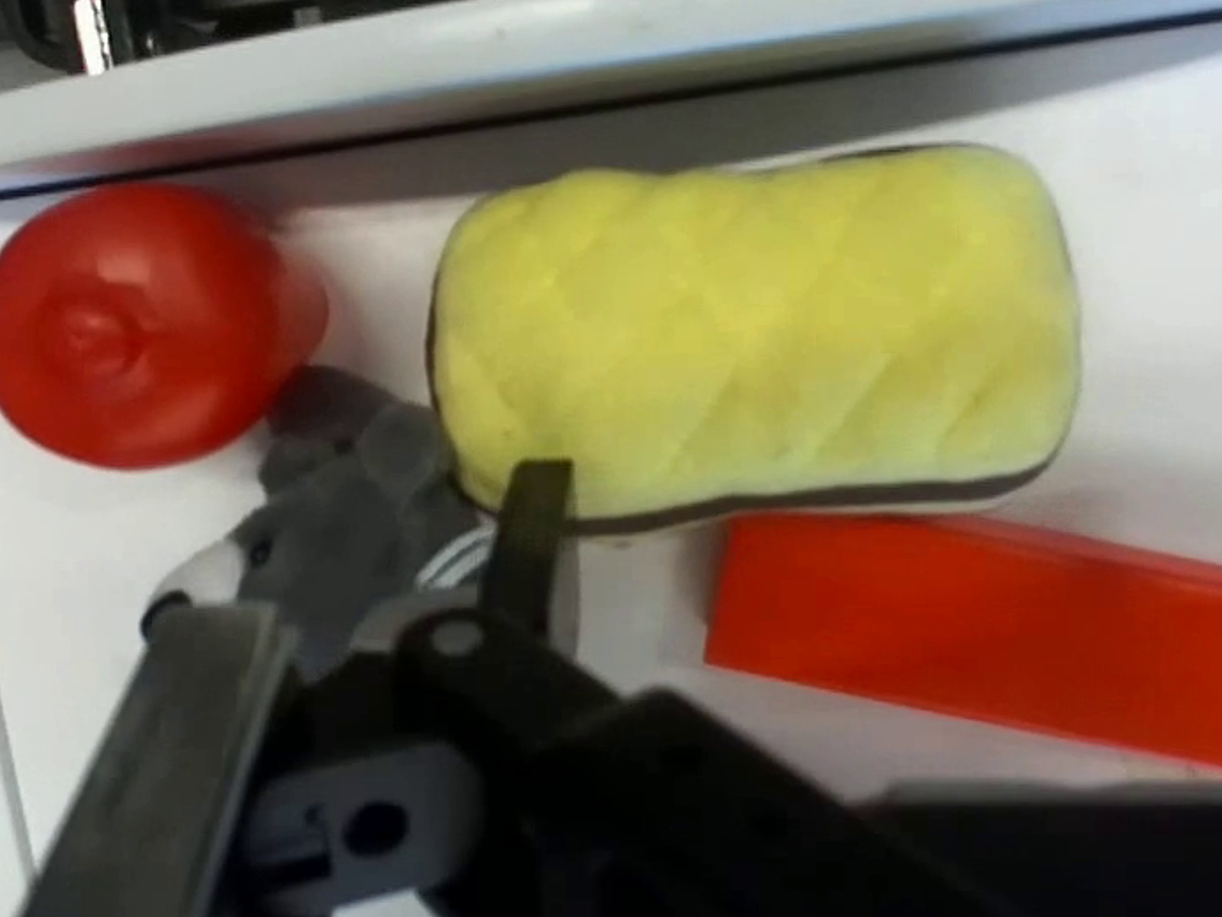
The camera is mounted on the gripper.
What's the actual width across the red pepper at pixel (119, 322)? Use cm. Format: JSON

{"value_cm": 4.1}

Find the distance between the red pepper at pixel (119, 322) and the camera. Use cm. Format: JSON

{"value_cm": 16.7}

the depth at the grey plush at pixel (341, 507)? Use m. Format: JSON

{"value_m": 0.166}

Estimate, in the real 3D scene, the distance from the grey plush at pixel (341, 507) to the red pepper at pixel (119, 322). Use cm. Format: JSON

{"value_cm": 3.7}

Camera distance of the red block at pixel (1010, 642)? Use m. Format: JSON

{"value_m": 0.197}

